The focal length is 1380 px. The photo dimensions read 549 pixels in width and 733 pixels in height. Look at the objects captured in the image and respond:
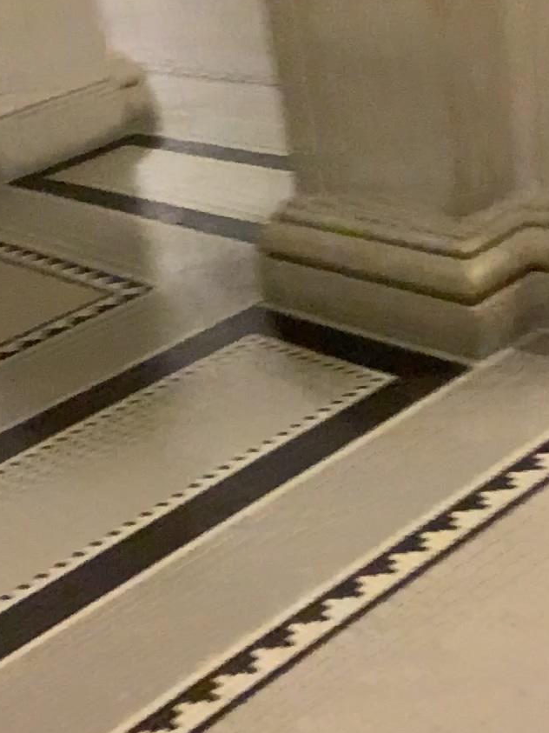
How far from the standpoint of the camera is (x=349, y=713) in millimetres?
2074

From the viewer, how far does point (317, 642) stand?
2.24m

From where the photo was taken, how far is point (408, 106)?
9.88 ft

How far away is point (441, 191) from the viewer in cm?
309

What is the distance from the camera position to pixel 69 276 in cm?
392

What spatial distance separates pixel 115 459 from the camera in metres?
2.91

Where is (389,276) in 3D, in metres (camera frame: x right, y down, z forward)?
(0.26, -0.20, 3.11)

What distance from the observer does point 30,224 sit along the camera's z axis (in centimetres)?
442

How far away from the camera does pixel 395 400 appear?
294cm

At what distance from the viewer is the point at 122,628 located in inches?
93.0
